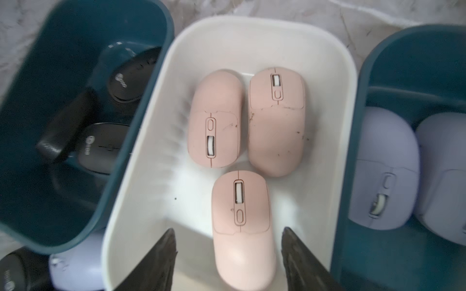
1. How far forward is the pink mouse seen at (241, 217), measured from the fingertips along where the gripper points in cm?
3.9 cm
2. Would a 16 cm advance of the TCP along its approach vector fall short of the black mouse seen at (101, 140)?
No
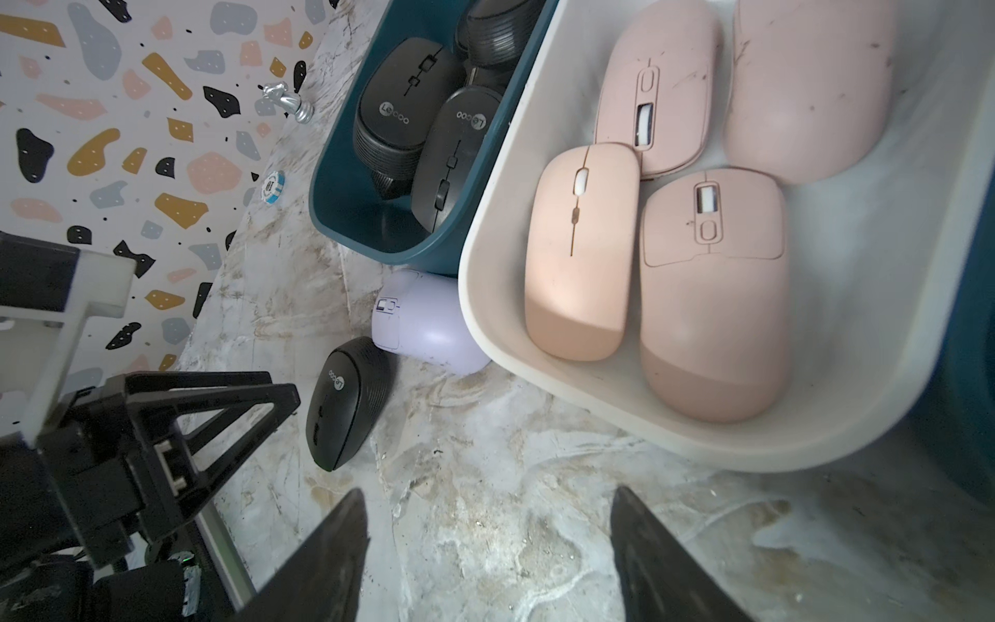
3. How far forward is the dark teal plastic bin seen at (371, 225), measured from the fingertips along where the gripper points in cm?
24.1 cm
4. Would a 6 cm advance of the TCP along its approach vector fall short of the white bin seen at (882, 223)?
Yes
